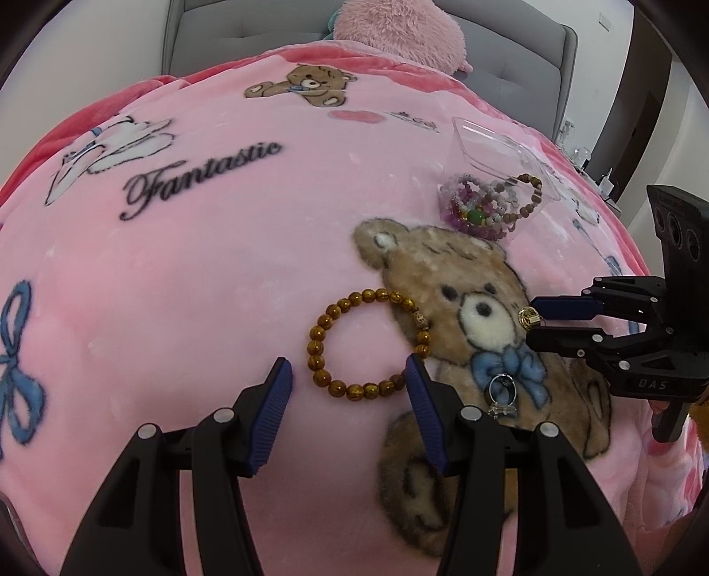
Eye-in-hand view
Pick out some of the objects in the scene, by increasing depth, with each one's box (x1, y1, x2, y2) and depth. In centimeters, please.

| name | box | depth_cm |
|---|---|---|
| brown beaded bracelet | [307, 288, 431, 401] | 11.5 |
| silver ring | [486, 373, 517, 406] | 13.1 |

